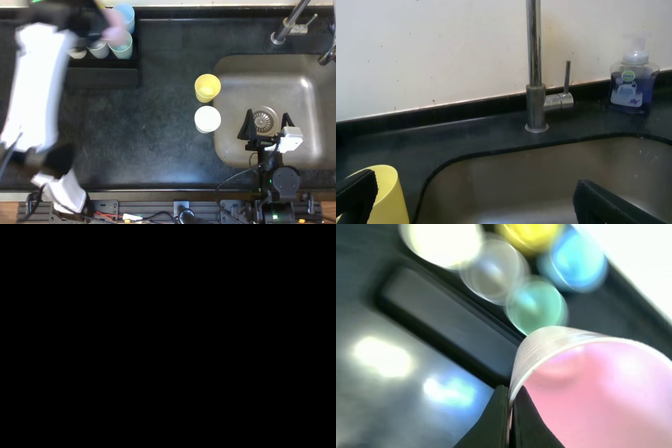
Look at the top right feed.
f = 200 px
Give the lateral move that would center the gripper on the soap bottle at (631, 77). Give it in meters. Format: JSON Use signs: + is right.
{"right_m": 0.301}
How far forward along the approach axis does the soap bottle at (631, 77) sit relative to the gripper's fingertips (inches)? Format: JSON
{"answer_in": 12.6}
